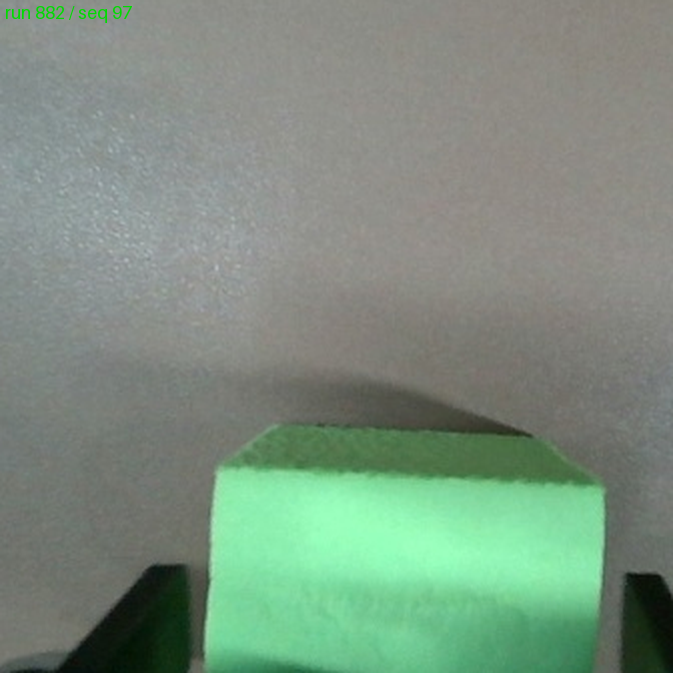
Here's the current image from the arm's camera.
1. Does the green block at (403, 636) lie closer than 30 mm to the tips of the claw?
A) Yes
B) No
B) No
